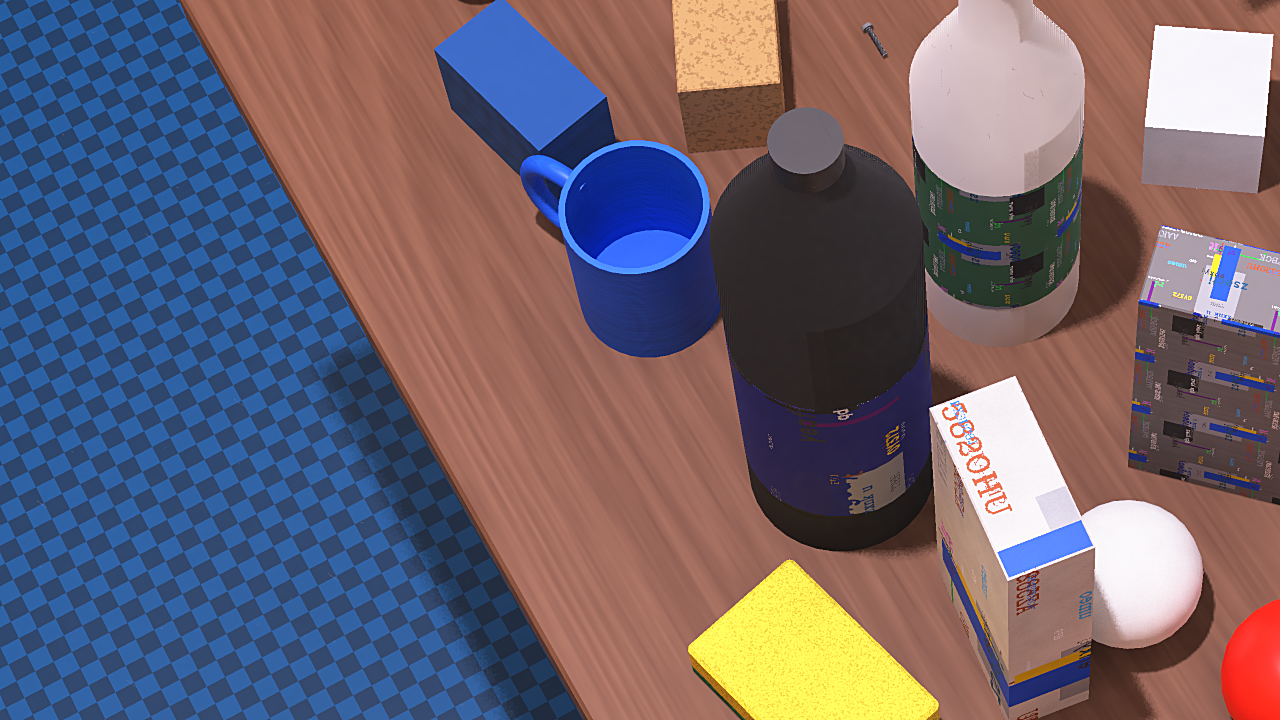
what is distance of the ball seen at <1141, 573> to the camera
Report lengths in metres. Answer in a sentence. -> The ball seen at <1141, 573> lies at roughly 1.54 m from the camera.
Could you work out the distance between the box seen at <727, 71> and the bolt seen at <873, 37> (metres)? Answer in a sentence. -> The straight-line distance between the box seen at <727, 71> and the bolt seen at <873, 37> is 0.10 m.
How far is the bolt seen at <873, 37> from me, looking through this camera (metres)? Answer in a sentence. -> The distance between the lens and the bolt seen at <873, 37> is 1.74 m.
